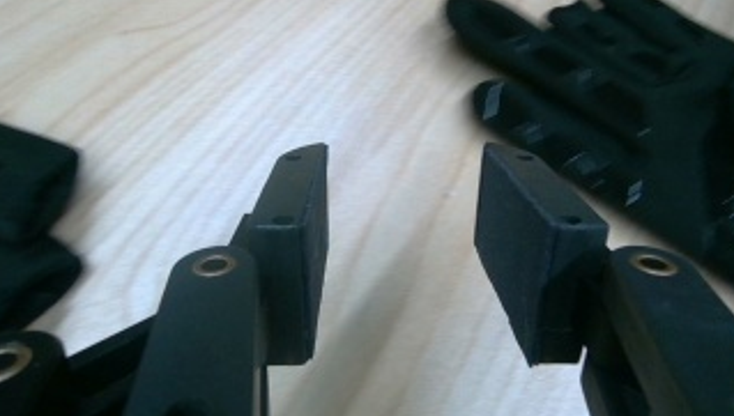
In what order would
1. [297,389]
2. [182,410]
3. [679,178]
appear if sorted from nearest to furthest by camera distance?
[182,410] < [297,389] < [679,178]

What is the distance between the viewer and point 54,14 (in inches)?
6.76

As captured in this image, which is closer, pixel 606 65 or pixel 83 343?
pixel 83 343

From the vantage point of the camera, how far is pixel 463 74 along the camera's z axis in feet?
0.569

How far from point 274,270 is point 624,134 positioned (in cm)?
12.3

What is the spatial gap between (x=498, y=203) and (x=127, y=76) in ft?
0.427

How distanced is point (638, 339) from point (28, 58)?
189mm

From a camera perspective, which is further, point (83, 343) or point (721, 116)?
point (721, 116)

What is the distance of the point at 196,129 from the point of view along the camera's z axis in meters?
0.156

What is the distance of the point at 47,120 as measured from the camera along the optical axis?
0.154m

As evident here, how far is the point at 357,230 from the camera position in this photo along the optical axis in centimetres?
14.5

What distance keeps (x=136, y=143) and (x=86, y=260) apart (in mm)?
38

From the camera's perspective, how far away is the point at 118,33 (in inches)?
6.70

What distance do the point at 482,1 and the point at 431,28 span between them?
0.065 ft

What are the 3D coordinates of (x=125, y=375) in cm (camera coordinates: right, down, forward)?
(-3.2, 2.2, 6.7)

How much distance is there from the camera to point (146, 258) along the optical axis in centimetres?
13.7

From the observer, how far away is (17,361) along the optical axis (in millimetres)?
58

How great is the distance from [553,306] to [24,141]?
139mm

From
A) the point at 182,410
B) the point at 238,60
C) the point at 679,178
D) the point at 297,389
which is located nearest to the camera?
the point at 182,410

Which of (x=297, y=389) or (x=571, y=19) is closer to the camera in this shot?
(x=297, y=389)

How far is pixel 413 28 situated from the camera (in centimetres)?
18.1

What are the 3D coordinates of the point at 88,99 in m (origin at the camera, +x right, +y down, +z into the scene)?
(-0.089, -0.035, 0.158)

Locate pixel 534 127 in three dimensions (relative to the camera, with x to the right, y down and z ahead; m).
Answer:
(0.053, -0.025, 0.156)
